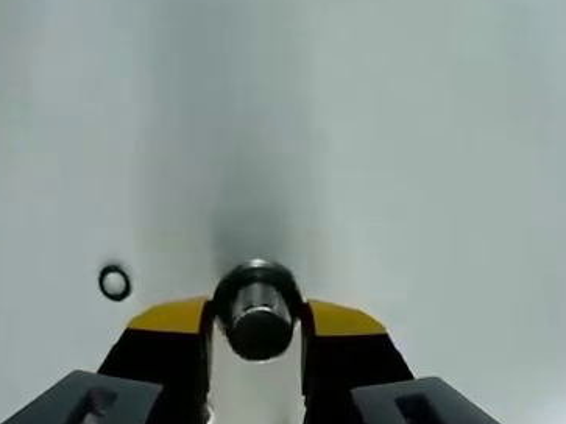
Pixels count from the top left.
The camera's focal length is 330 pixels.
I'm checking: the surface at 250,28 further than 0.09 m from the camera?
yes
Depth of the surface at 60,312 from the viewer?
0.144 m
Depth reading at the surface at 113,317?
0.147 m
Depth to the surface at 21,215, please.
0.146 m
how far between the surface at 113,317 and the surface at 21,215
0.080 m
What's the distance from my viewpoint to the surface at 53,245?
0.147 m
